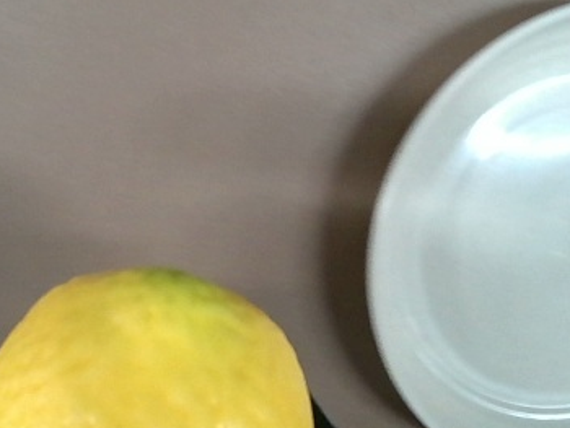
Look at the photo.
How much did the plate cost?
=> Can't tell from the photo.
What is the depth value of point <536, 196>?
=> 27.0 cm
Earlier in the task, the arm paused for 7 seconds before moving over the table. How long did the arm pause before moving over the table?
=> The arm paused for 7 seconds.
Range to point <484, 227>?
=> 26.7 cm
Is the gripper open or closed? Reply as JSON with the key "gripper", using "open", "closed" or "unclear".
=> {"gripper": "unclear"}
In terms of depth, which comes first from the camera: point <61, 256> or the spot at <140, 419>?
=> The spot at <140, 419>
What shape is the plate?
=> The plate looks round, though part of it is out of view.
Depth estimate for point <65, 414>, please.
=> 9.3 cm
